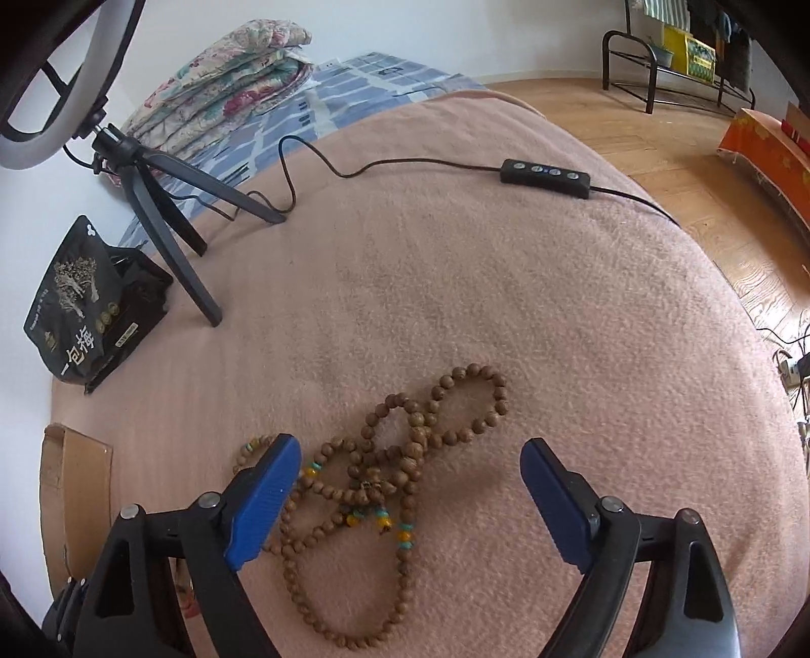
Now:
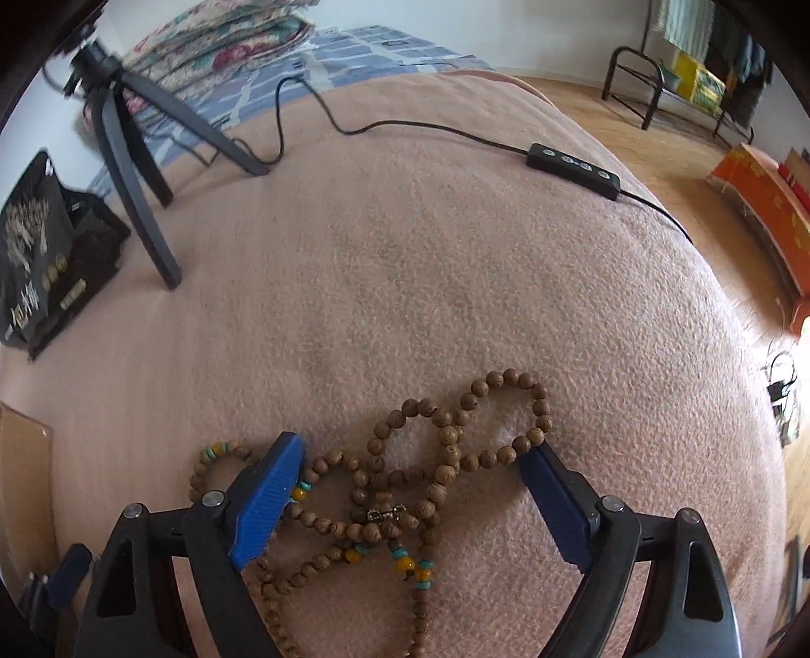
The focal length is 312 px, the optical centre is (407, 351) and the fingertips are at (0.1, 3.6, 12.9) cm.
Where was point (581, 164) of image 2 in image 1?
[550, 170]
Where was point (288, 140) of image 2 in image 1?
[298, 189]
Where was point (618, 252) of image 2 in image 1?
[582, 248]
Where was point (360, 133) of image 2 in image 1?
[357, 175]
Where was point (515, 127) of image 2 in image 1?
[492, 145]
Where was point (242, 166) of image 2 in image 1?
[261, 217]
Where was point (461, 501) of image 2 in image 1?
[435, 474]
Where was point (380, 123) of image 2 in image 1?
[373, 163]
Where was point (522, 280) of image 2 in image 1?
[487, 289]
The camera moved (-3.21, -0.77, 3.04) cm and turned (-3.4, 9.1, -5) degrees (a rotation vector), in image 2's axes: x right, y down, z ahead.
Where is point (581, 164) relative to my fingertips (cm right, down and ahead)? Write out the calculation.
Match in image 1: (550, 170)
Lens distortion: too large to triangulate
Depth by eye ≈ 16.1 cm
Right of the camera ≈ 11.9 cm
Down from the camera ≈ -12.8 cm
Offset = (right, down, depth) - fingertips = (11.9, -12.8, 16.1) - (0.1, 3.6, 12.9) = (11.8, -16.4, 3.2) cm
Would the fingertips close on that exact spot? no
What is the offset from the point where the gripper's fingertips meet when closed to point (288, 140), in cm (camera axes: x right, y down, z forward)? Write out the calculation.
Match in image 1: (298, 189)
Lens distortion: too large to triangulate
Depth by eye ≈ 21.5 cm
Right of the camera ≈ -10.6 cm
Down from the camera ≈ -18.7 cm
Offset = (right, down, depth) - fingertips = (-10.6, -18.7, 21.5) - (0.1, 3.6, 12.9) = (-10.7, -22.3, 8.6) cm
Would the fingertips close on that exact spot? no
